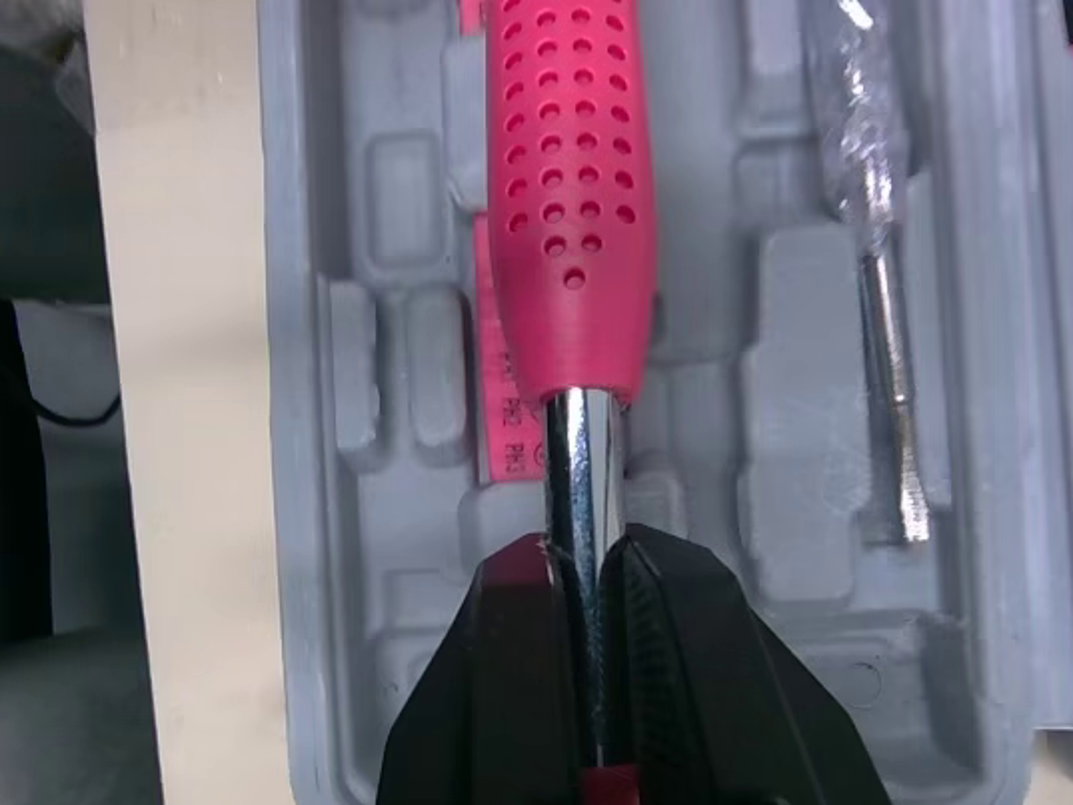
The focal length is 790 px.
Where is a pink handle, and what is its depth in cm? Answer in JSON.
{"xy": [572, 188], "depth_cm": 10.0}
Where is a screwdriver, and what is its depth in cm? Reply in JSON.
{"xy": [860, 120], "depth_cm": 13.5}
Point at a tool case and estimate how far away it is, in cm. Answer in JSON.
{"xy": [964, 644], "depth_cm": 13.3}
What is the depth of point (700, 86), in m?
0.144
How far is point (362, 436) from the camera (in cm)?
13.8
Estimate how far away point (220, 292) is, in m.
0.162
